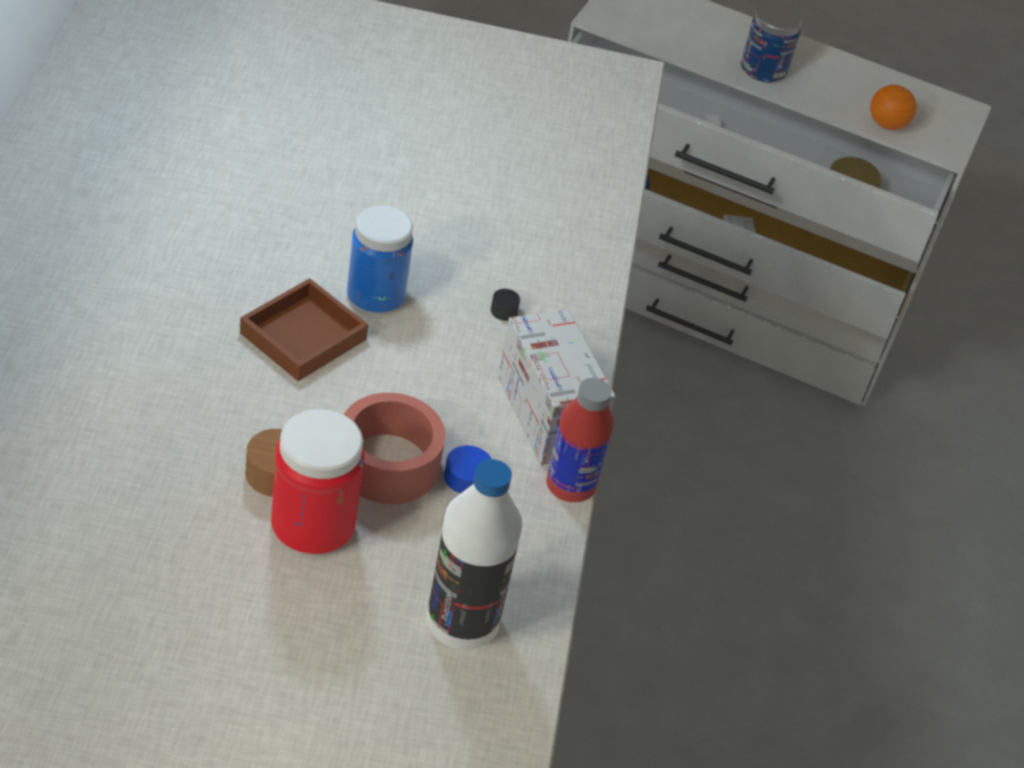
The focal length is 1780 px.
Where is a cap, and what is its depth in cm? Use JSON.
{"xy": [505, 304], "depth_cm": 185.2}
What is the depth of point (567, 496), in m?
1.696
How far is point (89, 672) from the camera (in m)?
1.492
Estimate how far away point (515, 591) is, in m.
1.617
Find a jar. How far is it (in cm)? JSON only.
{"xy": [317, 481], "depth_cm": 153.9}
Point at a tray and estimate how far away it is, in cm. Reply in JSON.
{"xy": [303, 329], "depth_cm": 180.7}
